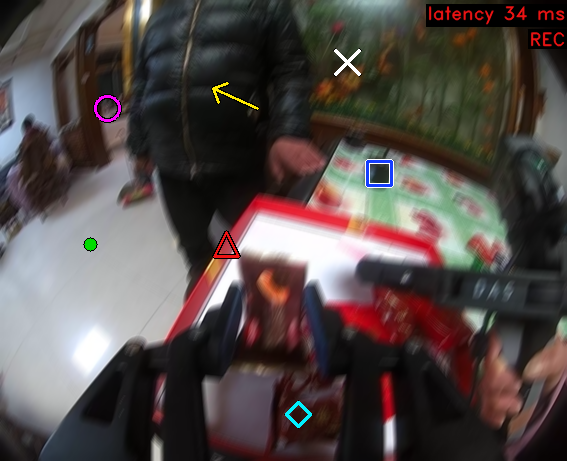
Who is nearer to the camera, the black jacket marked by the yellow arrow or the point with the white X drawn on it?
Of the black jacket marked by the yellow arrow and the point with the white X drawn on it, nearest the camera position is the black jacket marked by the yellow arrow.

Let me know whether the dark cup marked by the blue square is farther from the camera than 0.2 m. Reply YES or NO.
YES.

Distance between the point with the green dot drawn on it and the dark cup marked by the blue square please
In the real scene, the point with the green dot drawn on it and the dark cup marked by the blue square are separated by 1.930 m, point to point.

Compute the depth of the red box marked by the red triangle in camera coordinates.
The red box marked by the red triangle is at a depth of 0.212 m.

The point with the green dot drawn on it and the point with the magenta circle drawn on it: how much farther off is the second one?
Along the optical axis, the point with the magenta circle drawn on it is offset behind the point with the green dot drawn on it by 1.905 m.

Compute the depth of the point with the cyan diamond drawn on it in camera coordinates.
From the look of it, the point with the cyan diamond drawn on it is 0.094 m from the camera.

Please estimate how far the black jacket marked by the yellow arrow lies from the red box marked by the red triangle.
The Euclidean distance from the black jacket marked by the yellow arrow to the red box marked by the red triangle measures 0.420 m.

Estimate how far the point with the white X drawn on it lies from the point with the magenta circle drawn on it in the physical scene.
distance from the point with the magenta circle drawn on it to the point with the white X drawn on it is roughly 4.992 m

